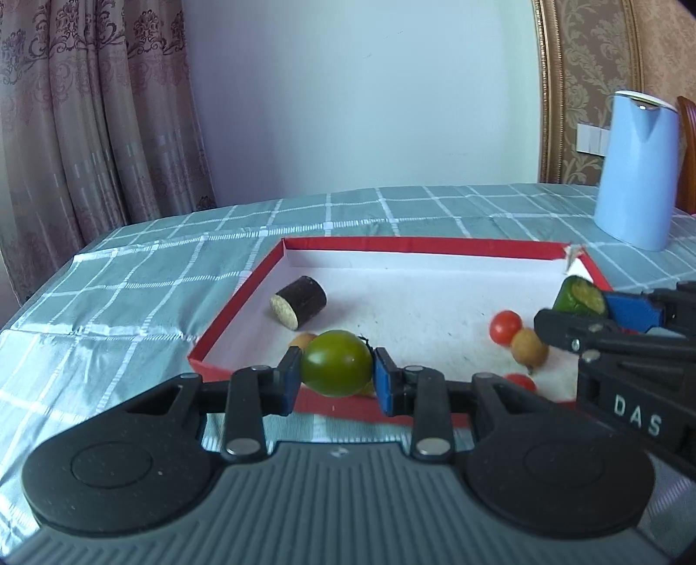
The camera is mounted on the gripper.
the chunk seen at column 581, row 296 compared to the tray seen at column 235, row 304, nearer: The chunk.
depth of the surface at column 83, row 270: 16.7 inches.
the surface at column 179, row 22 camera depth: 33.9 inches.
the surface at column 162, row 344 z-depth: 10.2 inches.
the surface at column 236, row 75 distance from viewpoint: 38.8 inches.
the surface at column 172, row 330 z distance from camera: 10.8 inches.
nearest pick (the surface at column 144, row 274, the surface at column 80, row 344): The surface at column 80, row 344.
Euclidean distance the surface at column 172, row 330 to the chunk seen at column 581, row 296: 12.4 inches.
